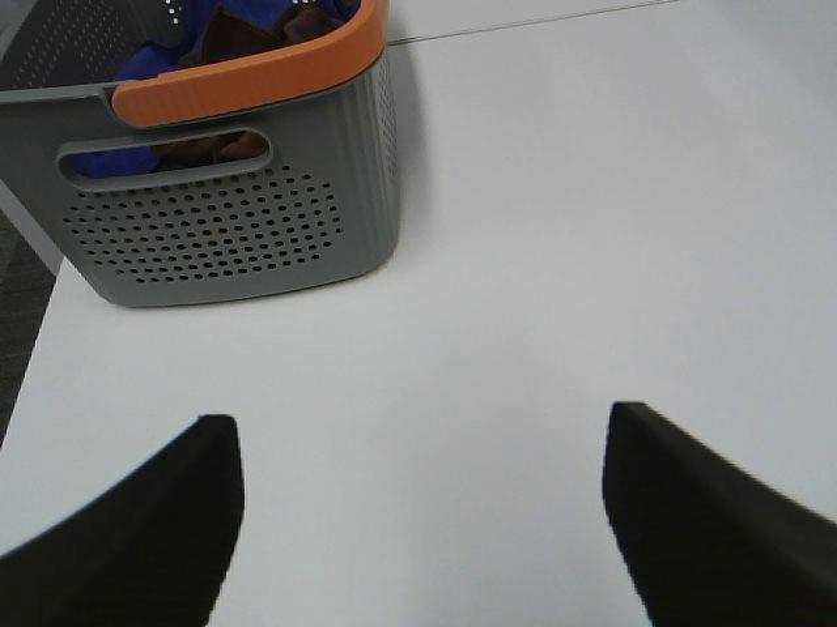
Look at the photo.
how far from the orange-rimmed grey basket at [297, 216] are the gripper tips right now
A. 31.8 centimetres
B. 20.2 centimetres
C. 50.0 centimetres
A
